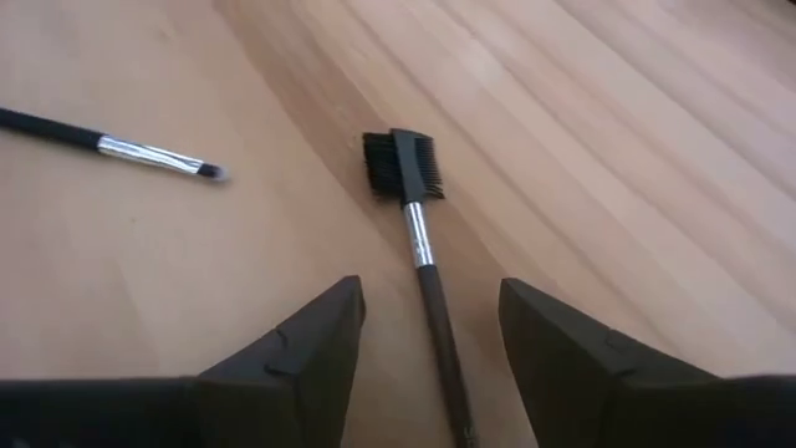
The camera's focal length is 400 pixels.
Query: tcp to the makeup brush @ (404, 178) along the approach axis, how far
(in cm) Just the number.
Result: 2.4
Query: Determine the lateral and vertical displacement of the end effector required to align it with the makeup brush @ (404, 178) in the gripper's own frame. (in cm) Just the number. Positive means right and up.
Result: [-0.7, 2.6]
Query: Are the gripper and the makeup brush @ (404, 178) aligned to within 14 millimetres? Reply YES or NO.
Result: NO
